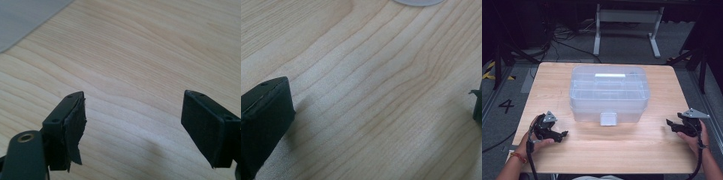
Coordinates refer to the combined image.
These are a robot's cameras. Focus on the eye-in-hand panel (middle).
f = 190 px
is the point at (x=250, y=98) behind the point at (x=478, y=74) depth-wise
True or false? false
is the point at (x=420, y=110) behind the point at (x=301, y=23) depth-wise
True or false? false
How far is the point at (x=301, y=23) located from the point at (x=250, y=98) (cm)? 7.0 centimeters
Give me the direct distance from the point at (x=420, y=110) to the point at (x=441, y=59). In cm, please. 3.5 centimeters
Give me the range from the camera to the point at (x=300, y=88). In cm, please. 10.4 centimeters
